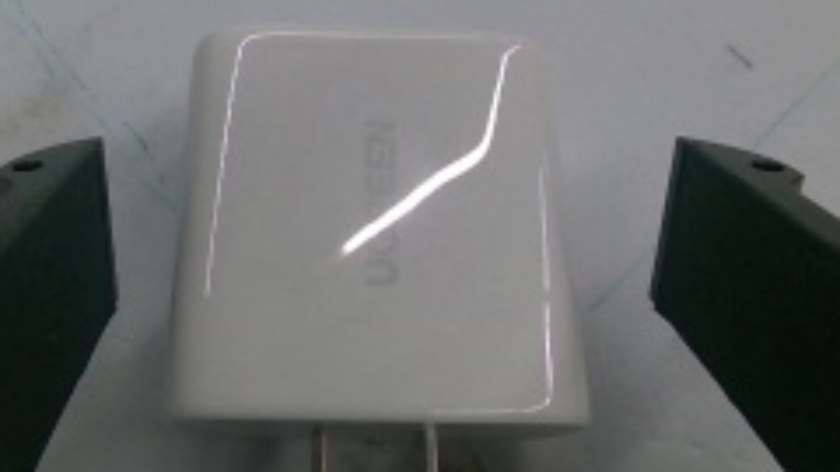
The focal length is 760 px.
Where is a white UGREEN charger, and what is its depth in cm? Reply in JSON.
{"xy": [372, 291], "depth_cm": 8.7}
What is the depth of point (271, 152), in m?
0.093
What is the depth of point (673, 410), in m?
0.107
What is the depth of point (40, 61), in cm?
12.5
